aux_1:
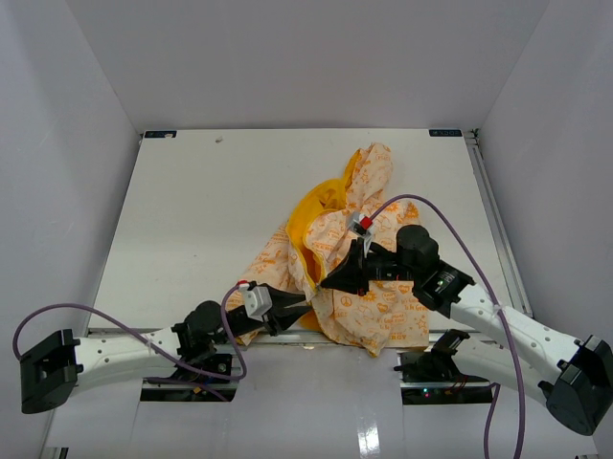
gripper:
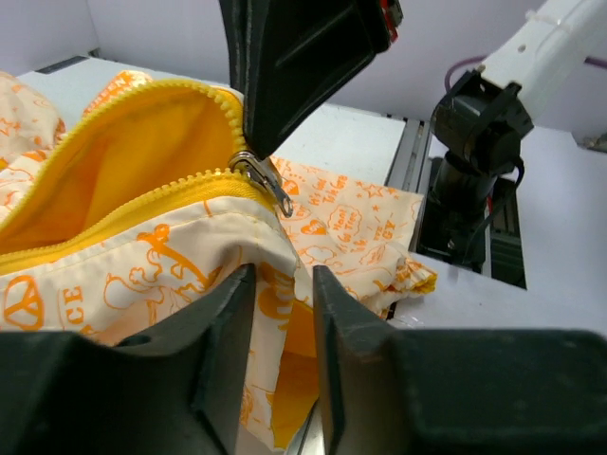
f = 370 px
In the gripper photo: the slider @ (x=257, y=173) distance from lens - 14.7 cm
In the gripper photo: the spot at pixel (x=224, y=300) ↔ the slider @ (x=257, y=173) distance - 6.0 cm
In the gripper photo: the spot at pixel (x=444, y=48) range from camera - 60.7 cm
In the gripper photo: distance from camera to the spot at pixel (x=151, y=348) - 6.6 cm
